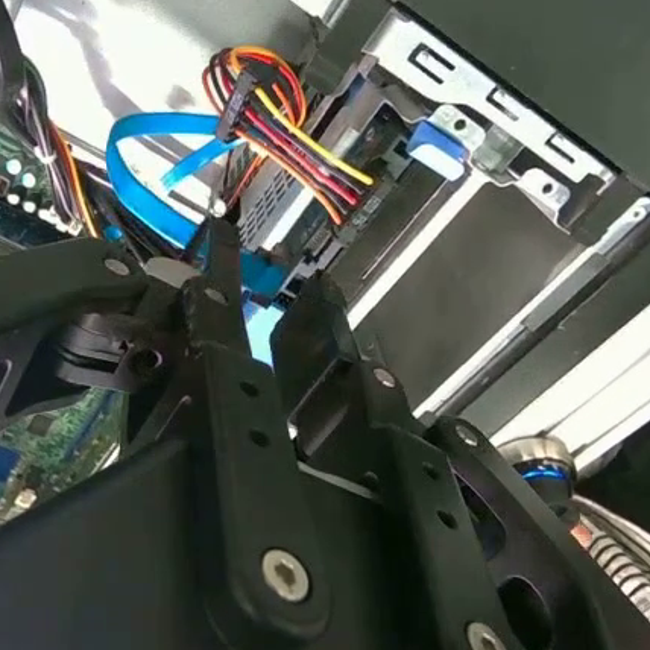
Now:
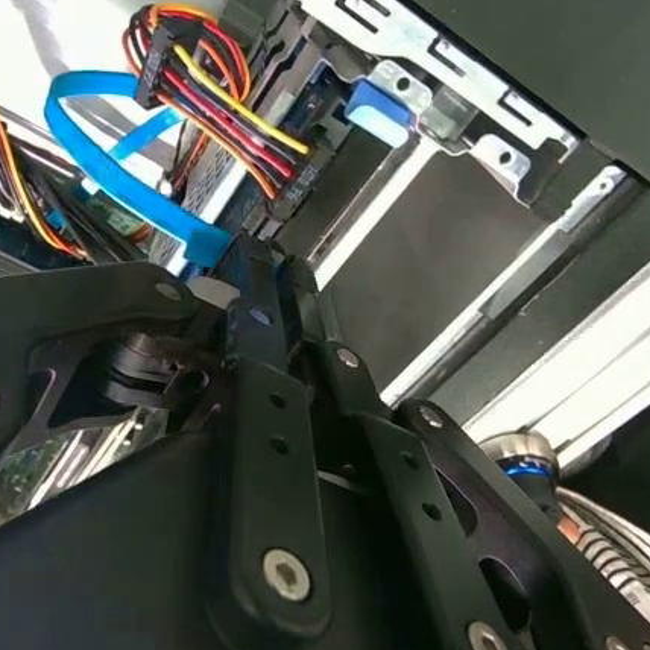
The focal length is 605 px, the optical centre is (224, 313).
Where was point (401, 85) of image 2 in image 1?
[458, 126]
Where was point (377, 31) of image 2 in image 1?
[442, 82]
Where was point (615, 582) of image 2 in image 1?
[627, 588]
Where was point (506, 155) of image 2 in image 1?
[548, 186]
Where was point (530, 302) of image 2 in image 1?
[568, 317]
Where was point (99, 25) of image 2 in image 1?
[152, 52]
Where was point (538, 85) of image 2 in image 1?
[582, 129]
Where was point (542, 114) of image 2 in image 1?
[585, 153]
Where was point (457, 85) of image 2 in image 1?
[508, 126]
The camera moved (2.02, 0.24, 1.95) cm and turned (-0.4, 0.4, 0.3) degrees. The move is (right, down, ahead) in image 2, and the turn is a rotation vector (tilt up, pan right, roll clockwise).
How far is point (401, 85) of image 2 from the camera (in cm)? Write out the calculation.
In image 1: (458, 126)
Lens distortion: small
Corrected for the turn = (458, 126) rotated by (0.4, -0.4, -0.3) degrees = (453, 121)
Shift in x = 453 - 401 = 52 px
Pixels from centre = 453 - 224 = 229 px
Depth = (focal length * move right - pixels from centre * move ahead) / shift = (605 * 2.02 - 229 * 1.95) / 52 = (1222.1 - 446.55) / 52 = 775.55 / 52 = 14.9 cm
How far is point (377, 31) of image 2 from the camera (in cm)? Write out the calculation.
In image 1: (442, 82)
Lens distortion: small
Corrected for the turn = (442, 82) rotated by (0.4, -0.4, -0.3) degrees = (437, 77)
Shift in x = 437 - 377 = 60 px
Pixels from centre = 437 - 224 = 213 px
Depth = (focal length * move right - pixels from centre * move ahead) / shift = (605 * 2.02 - 213 * 1.95) / 60 = (1222.1 - 415.35) / 60 = 806.75 / 60 = 13.4 cm
